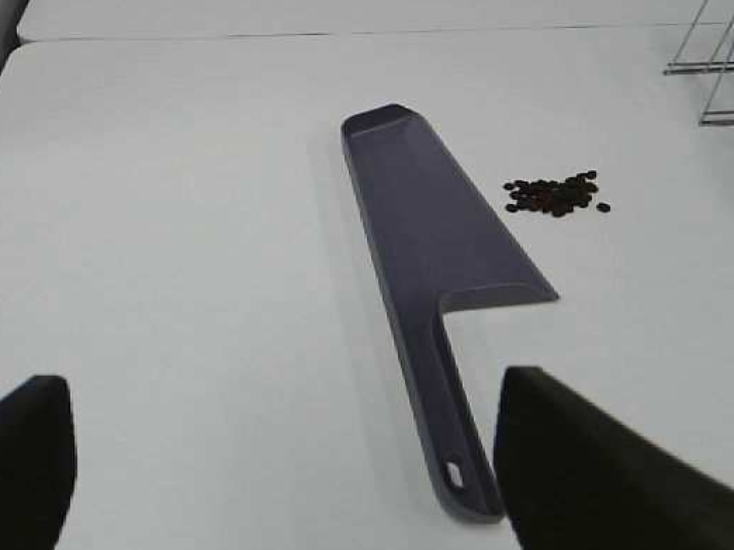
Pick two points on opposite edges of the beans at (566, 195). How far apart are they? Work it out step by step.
True size ≈ 6.4 cm
Edge pixels: (513, 202), (598, 191)
Size in the image = √((598 − 513)² + (202 − 191)²) = 86 px
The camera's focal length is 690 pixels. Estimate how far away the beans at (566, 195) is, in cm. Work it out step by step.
Depth = focal length × true size / size in the image = 690 × 6.4 / 86 = 51.3 cm
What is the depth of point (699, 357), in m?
0.413
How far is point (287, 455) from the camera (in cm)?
37.8
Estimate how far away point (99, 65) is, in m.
0.625
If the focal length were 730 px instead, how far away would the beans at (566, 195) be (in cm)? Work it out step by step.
Depth = focal length × true size / size in the image = 730 × 6.4 / 86 = 54.3 cm
